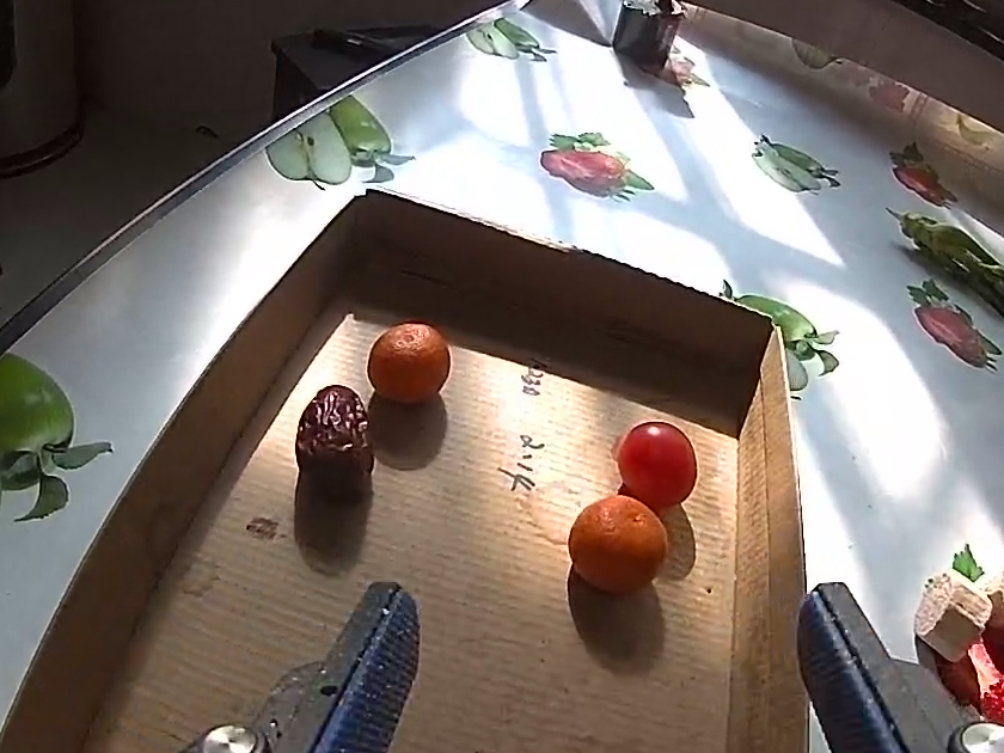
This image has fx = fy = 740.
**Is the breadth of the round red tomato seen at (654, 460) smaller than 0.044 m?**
yes

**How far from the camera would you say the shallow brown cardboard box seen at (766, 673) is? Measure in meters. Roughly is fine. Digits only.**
0.22

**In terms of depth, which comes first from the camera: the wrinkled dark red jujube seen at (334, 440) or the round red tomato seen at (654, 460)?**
wrinkled dark red jujube

